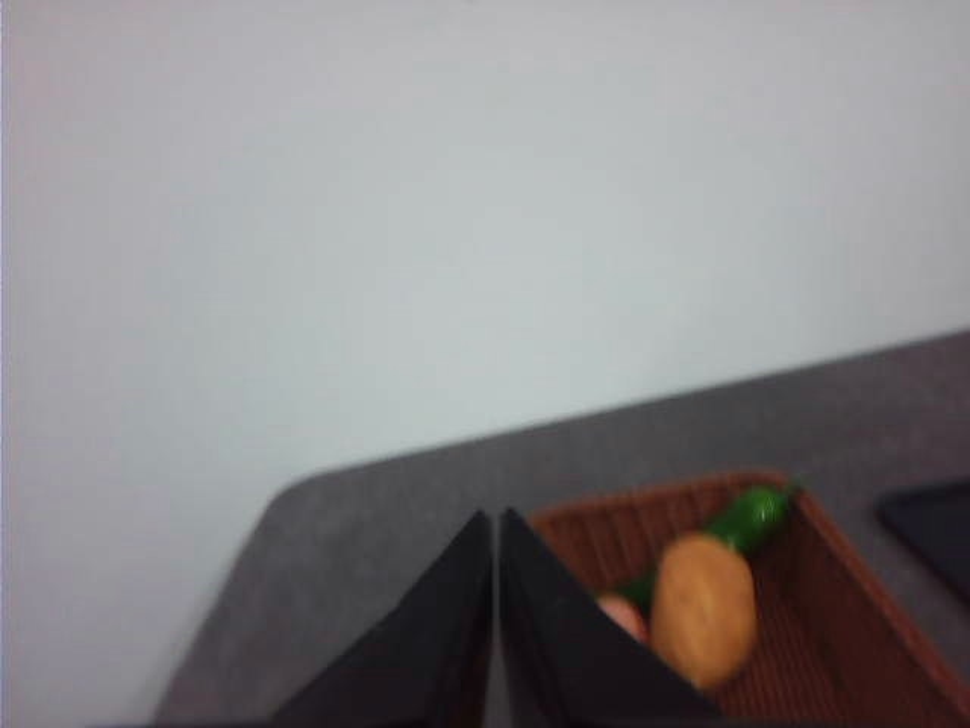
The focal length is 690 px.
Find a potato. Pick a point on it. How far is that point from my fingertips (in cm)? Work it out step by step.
Where the fingertips would meet: pixel (501, 530), depth ≈ 12.3 cm
Potato: pixel (702, 618), depth ≈ 36.7 cm
Forward = object depth - fingertip depth = 36.7 - 12.3 = 24.4 cm
Right of the fingertips ≈ 10.8 cm
Down from the fingertips ≈ 10.5 cm
Distance = √(forward² + right² + down²) = √(24.4² + 10.8² + 10.5²) = 28.7 cm
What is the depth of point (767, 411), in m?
0.711
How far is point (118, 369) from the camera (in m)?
0.725
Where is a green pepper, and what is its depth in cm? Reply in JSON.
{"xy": [752, 516], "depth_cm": 44.7}
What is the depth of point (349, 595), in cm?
57.5
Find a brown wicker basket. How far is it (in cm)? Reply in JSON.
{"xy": [840, 655], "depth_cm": 37.8}
